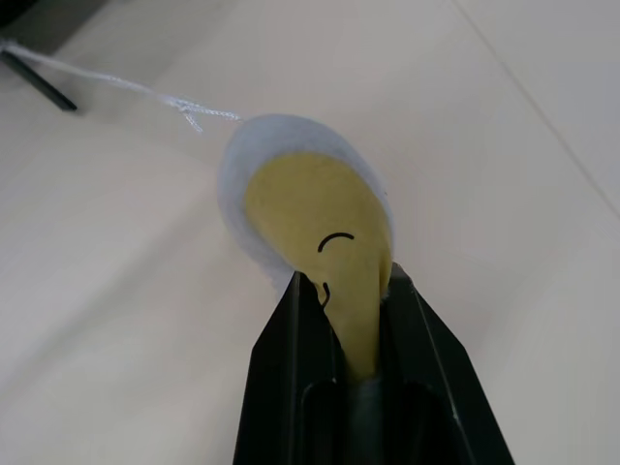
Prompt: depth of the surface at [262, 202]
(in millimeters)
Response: Around 94 mm

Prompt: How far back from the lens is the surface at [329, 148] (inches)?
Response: Around 5.0 in

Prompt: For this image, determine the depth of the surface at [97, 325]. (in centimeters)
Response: Around 12.0 cm

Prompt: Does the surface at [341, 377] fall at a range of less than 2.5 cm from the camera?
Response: No

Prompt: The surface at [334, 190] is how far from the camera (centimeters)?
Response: Around 8.2 cm

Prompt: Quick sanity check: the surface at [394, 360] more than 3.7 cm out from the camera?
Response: Yes

